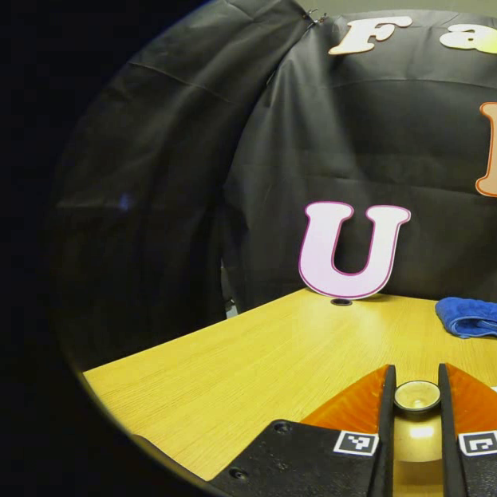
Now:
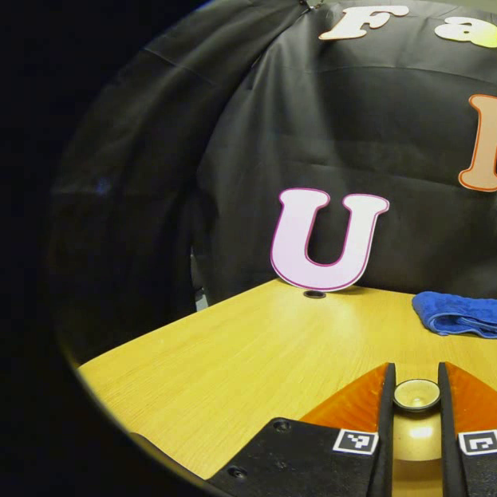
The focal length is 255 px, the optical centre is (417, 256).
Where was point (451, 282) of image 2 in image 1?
[474, 288]
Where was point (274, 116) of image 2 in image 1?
[294, 133]
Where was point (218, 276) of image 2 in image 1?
[248, 287]
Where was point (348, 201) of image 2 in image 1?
[371, 212]
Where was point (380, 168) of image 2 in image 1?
[400, 180]
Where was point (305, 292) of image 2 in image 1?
[332, 300]
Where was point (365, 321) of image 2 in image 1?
[389, 326]
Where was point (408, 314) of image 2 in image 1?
[430, 319]
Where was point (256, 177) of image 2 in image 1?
[281, 192]
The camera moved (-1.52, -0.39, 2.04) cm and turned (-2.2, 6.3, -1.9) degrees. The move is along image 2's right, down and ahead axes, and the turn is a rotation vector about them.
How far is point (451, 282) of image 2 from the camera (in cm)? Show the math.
Match in image 1: (474, 288)
Lens distortion: too large to triangulate
Depth ≈ 71.8 cm
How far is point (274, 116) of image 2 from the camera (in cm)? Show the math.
Match in image 1: (294, 133)
Lens distortion: too large to triangulate
Depth ≈ 58.4 cm
